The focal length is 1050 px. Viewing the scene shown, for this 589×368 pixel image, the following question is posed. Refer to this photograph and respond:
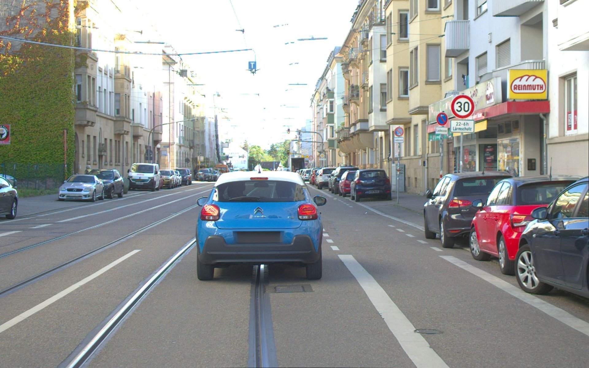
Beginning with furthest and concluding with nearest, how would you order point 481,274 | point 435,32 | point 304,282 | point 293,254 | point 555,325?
point 435,32 → point 481,274 → point 304,282 → point 293,254 → point 555,325

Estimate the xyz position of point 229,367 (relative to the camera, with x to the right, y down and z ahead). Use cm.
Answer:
(-49, 143, 804)

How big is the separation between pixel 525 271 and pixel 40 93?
5469 cm

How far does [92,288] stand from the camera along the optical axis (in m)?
13.2

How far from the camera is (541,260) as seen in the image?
12.9m

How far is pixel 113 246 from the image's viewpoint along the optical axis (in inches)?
802

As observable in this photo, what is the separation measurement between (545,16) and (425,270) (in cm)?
1641

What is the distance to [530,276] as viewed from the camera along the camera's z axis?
1316 centimetres

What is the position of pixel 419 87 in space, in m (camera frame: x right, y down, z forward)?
(6.06, -4.39, 50.04)

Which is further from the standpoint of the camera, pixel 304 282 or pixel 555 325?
pixel 304 282

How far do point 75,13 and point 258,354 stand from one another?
58326 millimetres

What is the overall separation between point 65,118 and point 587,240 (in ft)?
184

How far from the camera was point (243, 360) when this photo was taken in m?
8.51

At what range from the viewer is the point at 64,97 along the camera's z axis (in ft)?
211

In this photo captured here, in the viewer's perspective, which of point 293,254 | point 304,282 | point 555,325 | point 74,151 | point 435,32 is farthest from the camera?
point 74,151

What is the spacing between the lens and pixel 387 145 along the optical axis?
7739cm

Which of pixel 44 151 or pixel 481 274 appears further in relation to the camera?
pixel 44 151

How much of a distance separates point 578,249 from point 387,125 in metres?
57.9

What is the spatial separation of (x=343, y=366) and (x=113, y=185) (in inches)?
1819

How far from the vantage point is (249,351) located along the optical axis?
29.1 ft

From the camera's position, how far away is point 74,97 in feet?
211

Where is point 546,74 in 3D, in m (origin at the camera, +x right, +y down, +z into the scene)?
(6.89, -2.84, 28.51)

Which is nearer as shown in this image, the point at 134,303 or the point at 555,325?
the point at 555,325
